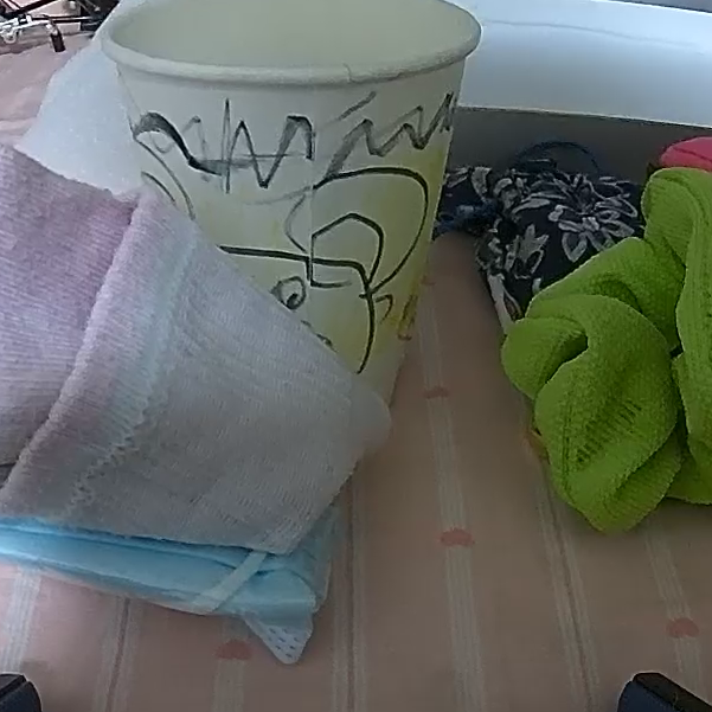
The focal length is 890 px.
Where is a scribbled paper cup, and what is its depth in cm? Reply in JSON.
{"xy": [292, 141], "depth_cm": 14.4}
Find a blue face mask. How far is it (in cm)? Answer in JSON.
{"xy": [165, 572], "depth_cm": 14.8}
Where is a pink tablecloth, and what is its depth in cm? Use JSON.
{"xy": [460, 627], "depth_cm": 16.3}
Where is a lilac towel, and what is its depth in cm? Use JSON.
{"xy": [102, 390], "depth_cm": 12.6}
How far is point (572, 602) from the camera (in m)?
0.17
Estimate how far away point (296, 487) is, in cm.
15.0
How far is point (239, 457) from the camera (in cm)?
14.4
